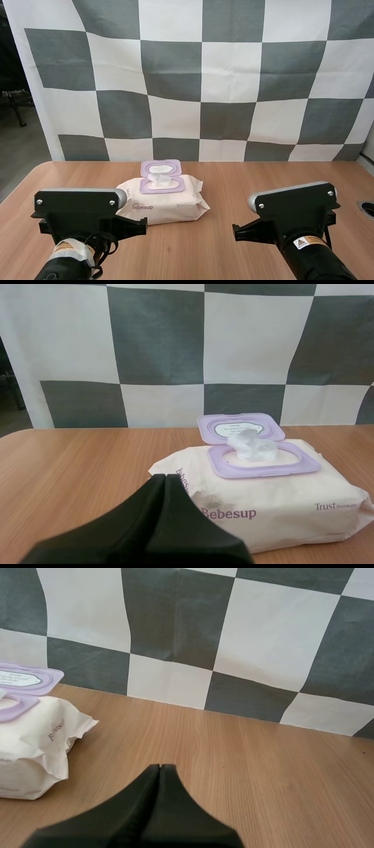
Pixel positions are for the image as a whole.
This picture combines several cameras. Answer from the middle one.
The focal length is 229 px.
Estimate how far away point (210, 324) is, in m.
0.37
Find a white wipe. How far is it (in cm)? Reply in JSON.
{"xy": [252, 447], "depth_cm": 24.6}
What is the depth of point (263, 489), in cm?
20.8
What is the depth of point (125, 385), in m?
0.42
